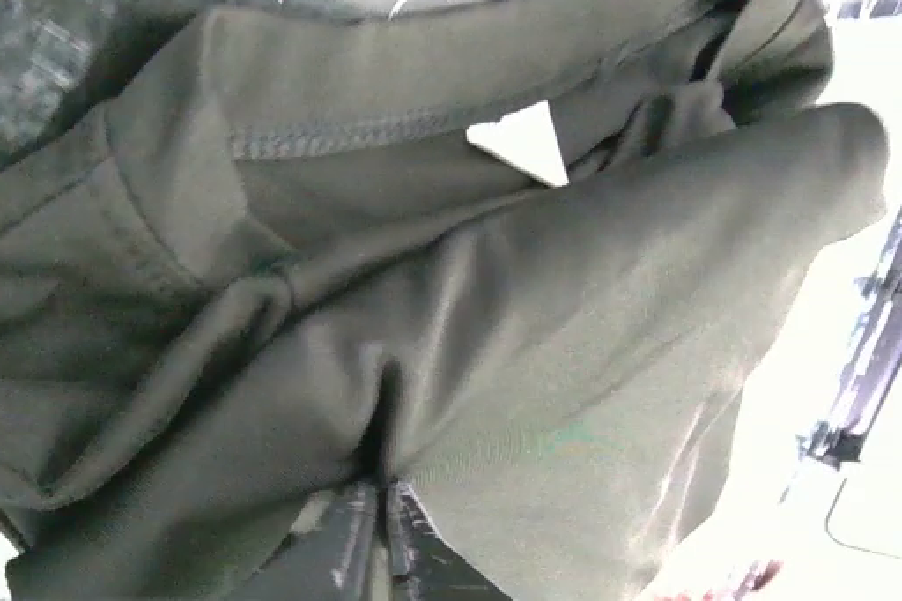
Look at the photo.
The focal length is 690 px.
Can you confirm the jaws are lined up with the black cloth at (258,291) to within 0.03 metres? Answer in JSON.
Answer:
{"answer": false}
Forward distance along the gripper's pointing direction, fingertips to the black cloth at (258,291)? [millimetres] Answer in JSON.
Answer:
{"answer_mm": 14}
